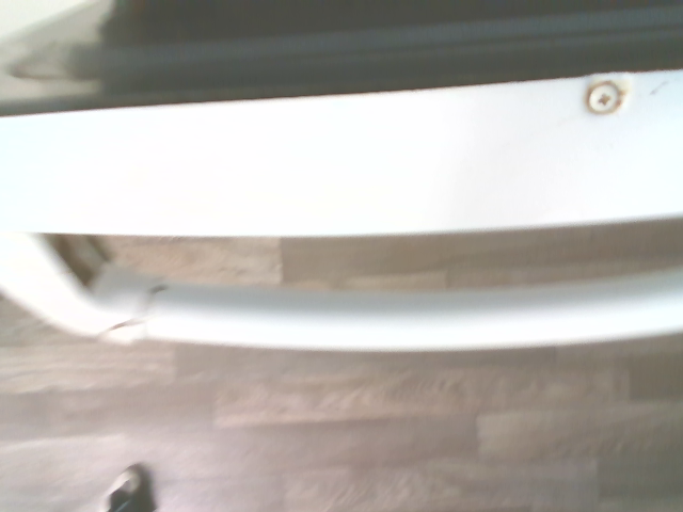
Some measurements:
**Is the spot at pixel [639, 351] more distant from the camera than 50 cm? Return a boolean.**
True

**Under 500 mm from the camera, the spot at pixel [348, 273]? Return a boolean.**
False

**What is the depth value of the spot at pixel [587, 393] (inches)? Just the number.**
38

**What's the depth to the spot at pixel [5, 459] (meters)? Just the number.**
0.97

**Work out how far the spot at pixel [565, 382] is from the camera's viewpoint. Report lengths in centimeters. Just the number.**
97

